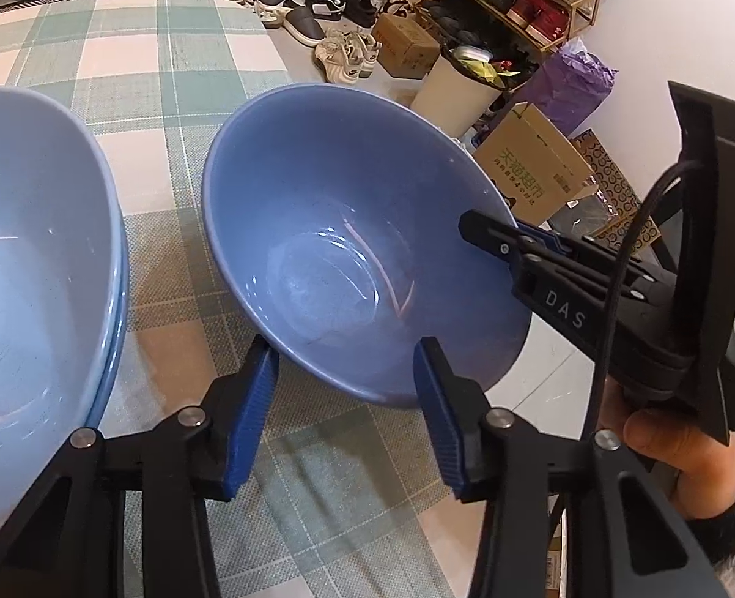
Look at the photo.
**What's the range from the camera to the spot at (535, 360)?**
About 120.8 cm from the camera.

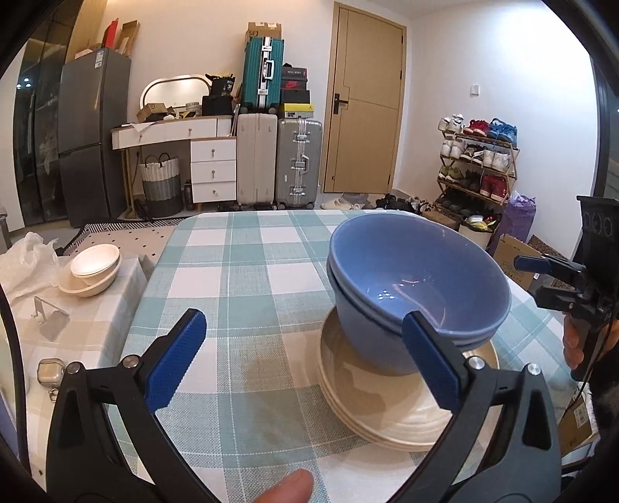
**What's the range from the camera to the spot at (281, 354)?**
About 28.7 cm from the camera.

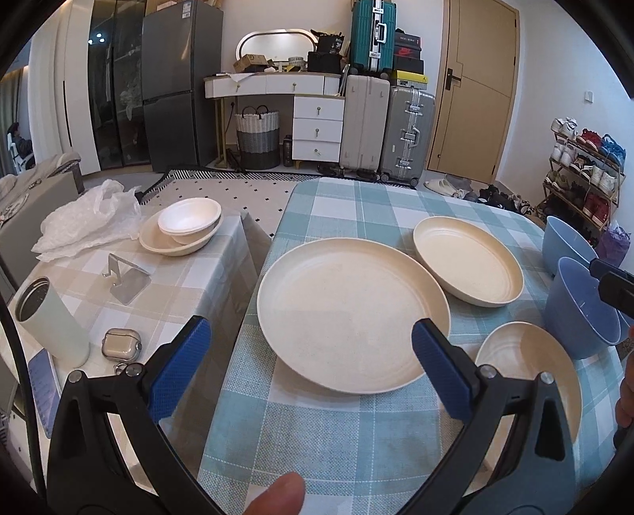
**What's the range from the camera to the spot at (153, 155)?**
About 204.1 cm from the camera.

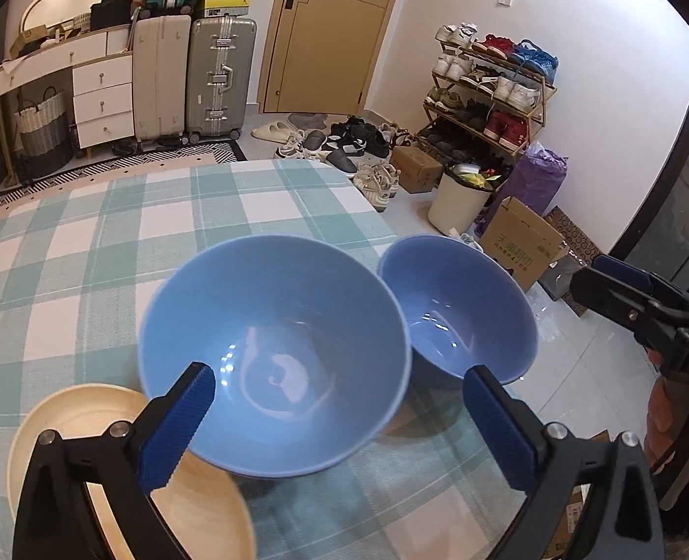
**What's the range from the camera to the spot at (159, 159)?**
About 157.9 cm from the camera.

